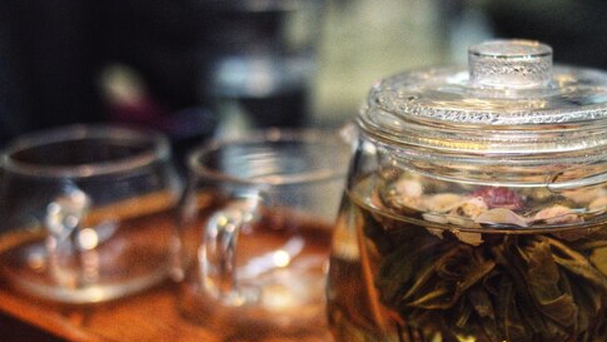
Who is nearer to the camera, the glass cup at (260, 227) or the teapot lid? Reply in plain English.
For the glass cup at (260, 227) versus the teapot lid, closer to the camera is the teapot lid.
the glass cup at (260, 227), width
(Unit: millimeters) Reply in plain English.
Measured across, the glass cup at (260, 227) comes to 81 mm.
